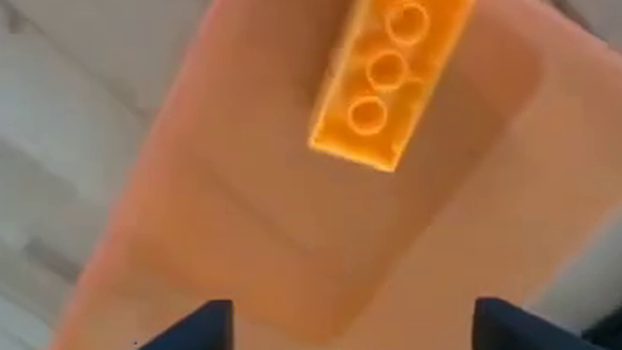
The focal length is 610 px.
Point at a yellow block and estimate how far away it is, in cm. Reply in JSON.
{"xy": [411, 8], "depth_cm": 16.7}
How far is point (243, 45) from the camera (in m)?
0.215
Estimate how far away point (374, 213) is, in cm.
24.3
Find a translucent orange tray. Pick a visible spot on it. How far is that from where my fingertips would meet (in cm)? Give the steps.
Where the fingertips would meet: pixel (369, 332), depth ≈ 10.9 cm
Translucent orange tray: pixel (354, 252), depth ≈ 25.2 cm
Ahead = object depth - fingertip depth = 25.2 - 10.9 = 14.3 cm
Right of the fingertips ≈ 0.8 cm
Down from the fingertips ≈ -0.9 cm
Distance = √(ahead² + right² + down²) = √(14.3² + 0.8² + (-0.9)²) = 14.4 cm
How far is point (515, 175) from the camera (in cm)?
22.6
